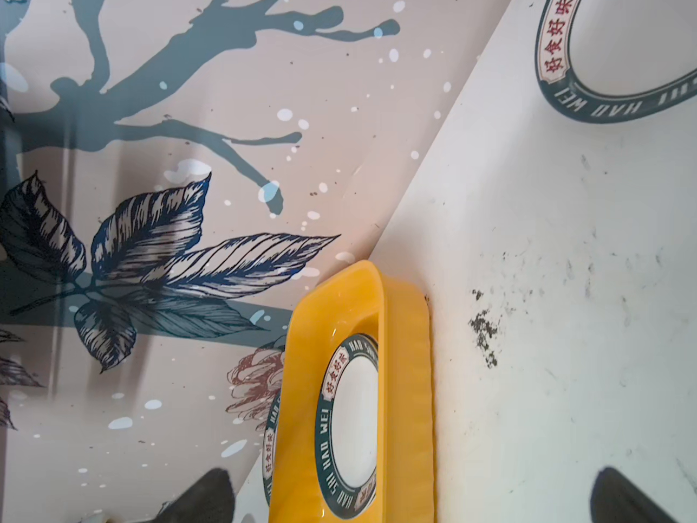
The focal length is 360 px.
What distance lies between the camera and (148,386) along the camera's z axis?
0.61 metres

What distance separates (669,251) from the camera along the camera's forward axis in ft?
0.59

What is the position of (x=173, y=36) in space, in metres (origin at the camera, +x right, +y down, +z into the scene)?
(-0.144, -0.180, 0.353)

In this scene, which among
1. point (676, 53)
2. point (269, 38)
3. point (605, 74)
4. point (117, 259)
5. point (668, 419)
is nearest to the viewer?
point (668, 419)

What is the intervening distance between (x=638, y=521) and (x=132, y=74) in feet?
1.44

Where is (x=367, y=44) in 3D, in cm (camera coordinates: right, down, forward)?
(2.4, -20.1, 37.4)

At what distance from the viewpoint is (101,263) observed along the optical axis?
478 mm

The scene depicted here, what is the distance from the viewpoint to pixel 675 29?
0.656 feet

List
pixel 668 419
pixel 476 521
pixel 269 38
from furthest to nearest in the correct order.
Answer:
pixel 269 38
pixel 476 521
pixel 668 419

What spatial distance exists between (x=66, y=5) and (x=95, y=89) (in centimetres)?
5.8

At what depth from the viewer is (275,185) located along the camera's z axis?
452mm

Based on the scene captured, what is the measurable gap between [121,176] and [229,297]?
186 mm

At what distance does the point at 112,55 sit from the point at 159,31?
44 mm

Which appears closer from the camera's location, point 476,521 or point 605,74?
point 605,74

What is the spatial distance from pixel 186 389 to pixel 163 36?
0.48 metres

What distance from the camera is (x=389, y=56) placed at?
38.2 cm

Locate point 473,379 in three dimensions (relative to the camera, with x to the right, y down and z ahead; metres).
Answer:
(0.108, 0.095, 0.294)

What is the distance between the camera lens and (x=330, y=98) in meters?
0.40

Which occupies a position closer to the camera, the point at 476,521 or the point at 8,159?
the point at 476,521

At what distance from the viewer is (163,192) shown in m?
0.44

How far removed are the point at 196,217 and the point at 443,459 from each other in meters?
0.36

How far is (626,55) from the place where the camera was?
0.23 m

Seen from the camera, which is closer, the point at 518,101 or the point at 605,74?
the point at 605,74
